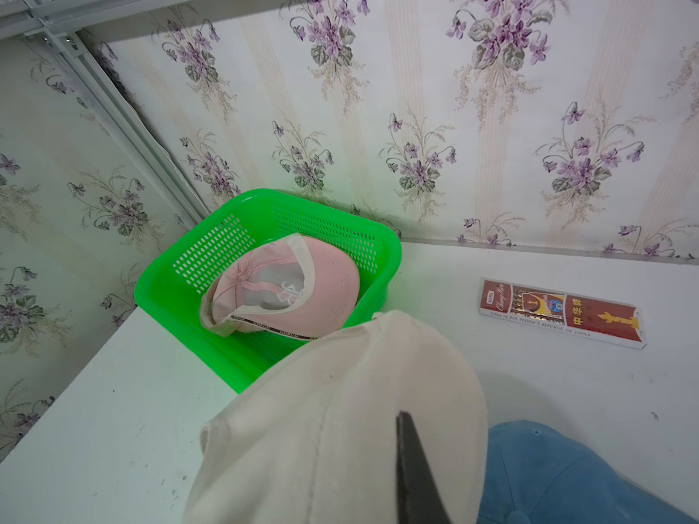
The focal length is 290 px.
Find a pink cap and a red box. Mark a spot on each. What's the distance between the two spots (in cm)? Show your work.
Pink cap: at (324, 281), depth ≈ 48.0 cm
Red box: at (561, 312), depth ≈ 38.9 cm
Gap in the image plane ≈ 33.3 cm
Depth gap = 48.0 - 38.9 = 9.1 cm
Distance = √(gap in the image plane² + depth gap²) = √(33.3² + 9.1²) = 34.5 cm
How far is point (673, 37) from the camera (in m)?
0.299
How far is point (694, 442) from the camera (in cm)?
29.4
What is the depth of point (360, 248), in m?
0.472
